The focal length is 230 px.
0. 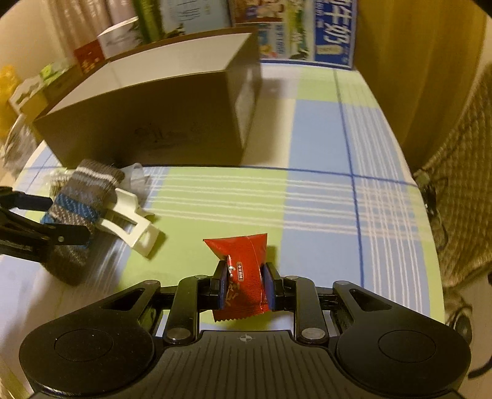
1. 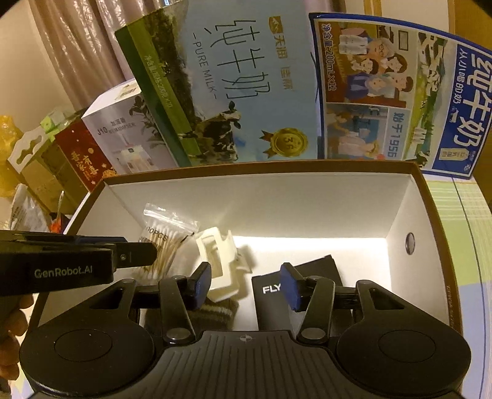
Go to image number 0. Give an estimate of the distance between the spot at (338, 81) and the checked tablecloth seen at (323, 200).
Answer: 31.4 cm
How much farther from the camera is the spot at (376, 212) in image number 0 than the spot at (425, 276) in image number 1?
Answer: 8.0 cm
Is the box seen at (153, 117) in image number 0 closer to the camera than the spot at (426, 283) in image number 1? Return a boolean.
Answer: False
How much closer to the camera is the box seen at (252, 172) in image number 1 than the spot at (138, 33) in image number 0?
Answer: 17.8 cm
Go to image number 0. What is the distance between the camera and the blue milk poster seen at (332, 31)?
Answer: 35.2 cm
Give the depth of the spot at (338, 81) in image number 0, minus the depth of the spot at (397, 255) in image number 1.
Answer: 18.8 cm
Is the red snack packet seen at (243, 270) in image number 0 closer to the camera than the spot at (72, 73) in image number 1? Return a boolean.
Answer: True
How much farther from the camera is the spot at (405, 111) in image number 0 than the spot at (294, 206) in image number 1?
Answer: 33.2 cm
